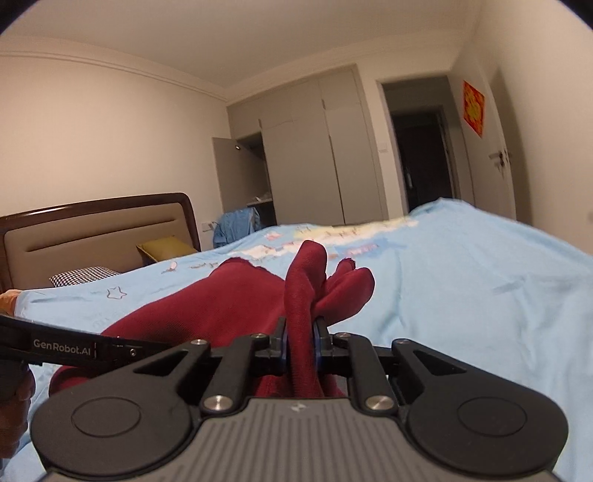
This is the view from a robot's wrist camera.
Input: If I'm looking through this camera, how far away is the spot at pixel 267,26?
Output: 2.00 metres.
Input: Would the spot at pixel 455,333 be farther from the viewpoint than the spot at pixel 252,213? Reply YES or NO.
Output: NO.
Input: Can you see whether the spot at pixel 294,69 or the spot at pixel 513,217 is farther from the camera?
Output: The spot at pixel 294,69.
Input: dist the spot at pixel 204,91 to the spot at pixel 491,239?
Output: 3.52 metres.
